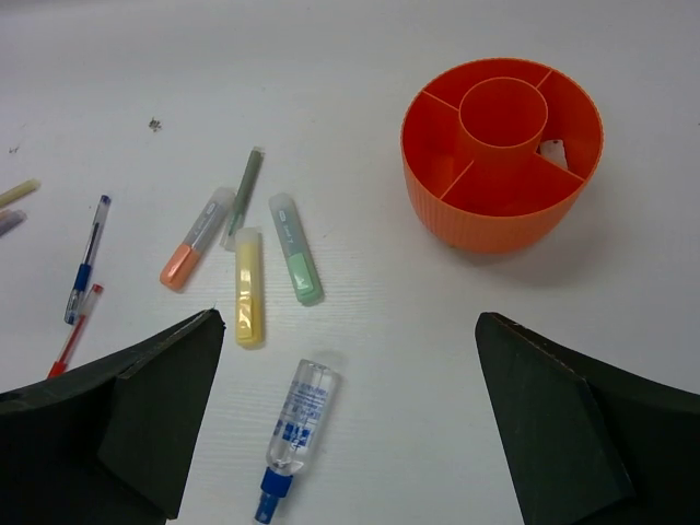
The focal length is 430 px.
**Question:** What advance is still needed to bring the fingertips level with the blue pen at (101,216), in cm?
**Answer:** about 27 cm

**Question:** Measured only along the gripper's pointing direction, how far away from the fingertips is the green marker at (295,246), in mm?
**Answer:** about 199 mm

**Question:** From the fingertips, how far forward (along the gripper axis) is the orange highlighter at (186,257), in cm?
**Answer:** about 20 cm

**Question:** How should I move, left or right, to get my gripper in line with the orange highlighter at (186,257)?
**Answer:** left

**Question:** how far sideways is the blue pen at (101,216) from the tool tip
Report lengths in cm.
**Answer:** left 28 cm

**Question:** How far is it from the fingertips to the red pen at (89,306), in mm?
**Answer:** about 398 mm

